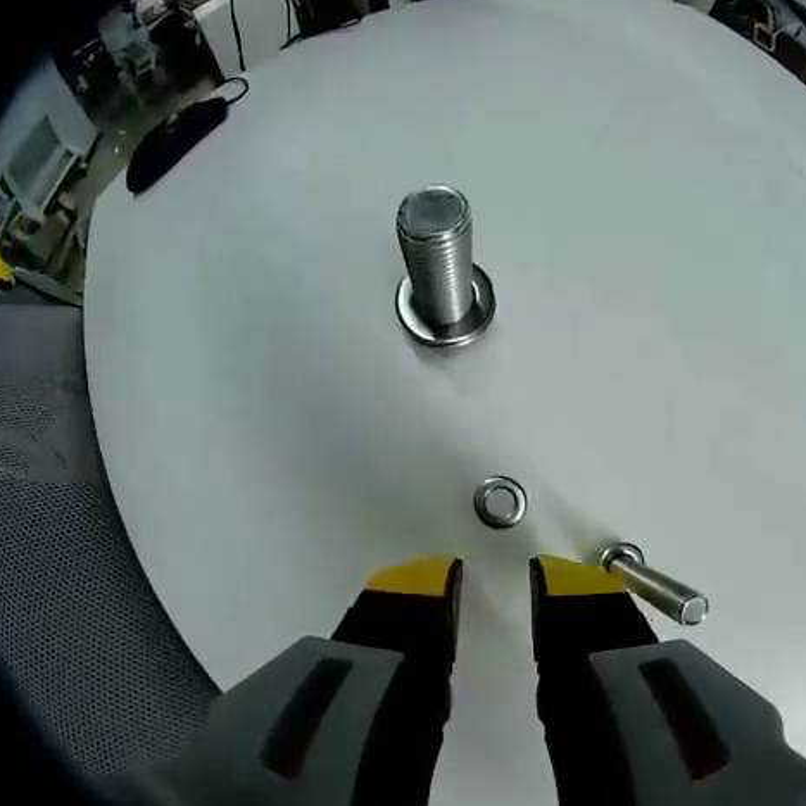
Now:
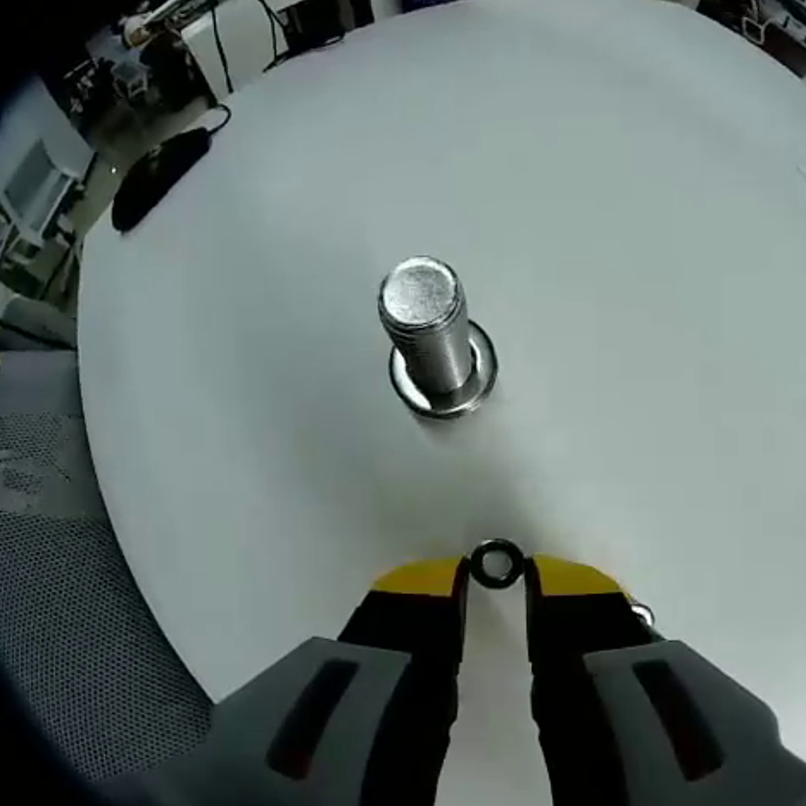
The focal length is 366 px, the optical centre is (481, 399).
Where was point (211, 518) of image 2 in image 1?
[208, 454]
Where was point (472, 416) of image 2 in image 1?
[469, 348]
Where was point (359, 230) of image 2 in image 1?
[371, 189]
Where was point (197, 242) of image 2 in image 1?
[212, 200]
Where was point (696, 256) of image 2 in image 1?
[683, 227]
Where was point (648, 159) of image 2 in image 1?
[642, 142]
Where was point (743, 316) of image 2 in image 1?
[727, 284]
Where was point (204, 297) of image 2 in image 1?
[217, 248]
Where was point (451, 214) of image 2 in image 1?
[456, 179]
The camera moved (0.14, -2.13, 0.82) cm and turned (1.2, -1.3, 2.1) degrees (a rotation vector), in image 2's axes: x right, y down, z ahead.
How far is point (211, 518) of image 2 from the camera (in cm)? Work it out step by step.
In image 1: (208, 454)
Lens distortion: too large to triangulate
Depth by eye ≈ 12.3 cm
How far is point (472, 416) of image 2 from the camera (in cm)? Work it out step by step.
In image 1: (469, 348)
Lens distortion: small
Corrected for the turn = (469, 348) rotated by (-1.2, 1.3, -2.1) degrees = (476, 356)
Shift in y = 356 - 416 = -60 px
Pixels from centre = 356 - 399 = -43 px
Depth = (focal length × move down - pixels from centre × move ahead) / shift = (366 × (-2.13) - (-43) × 0.82) / (-60) = (-779.58 - (-35.26)) / (-60) = -744.32 / (-60) = 12.4 cm
